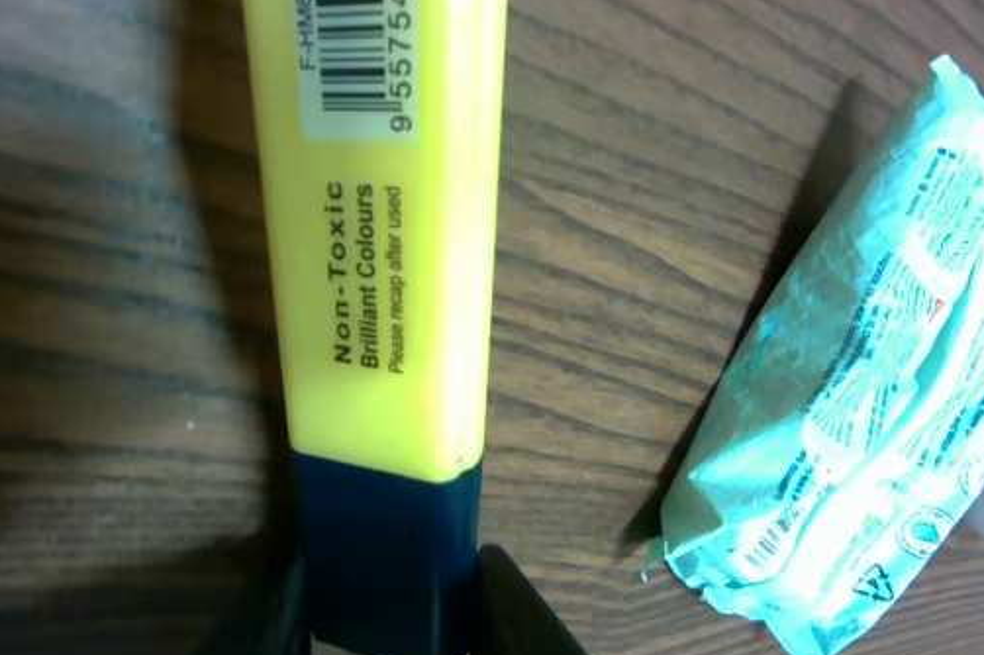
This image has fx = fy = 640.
**Question:** How far must you still advance to be level with the teal crinkled plastic packet at column 863, row 424? Give it in m. Roughly is fine.
**Answer:** About 0.05 m

**Question:** left/right distance from the fingertips to the teal crinkled plastic packet at column 863, row 424
Give it in m. Roughly is fine.
**Answer:** Right by 0.10 m

**Question:** How much space is there between your fingertips and the yellow highlighter at column 375, row 61? Give it in m. Roughly is fine.
**Answer:** About 0.07 m

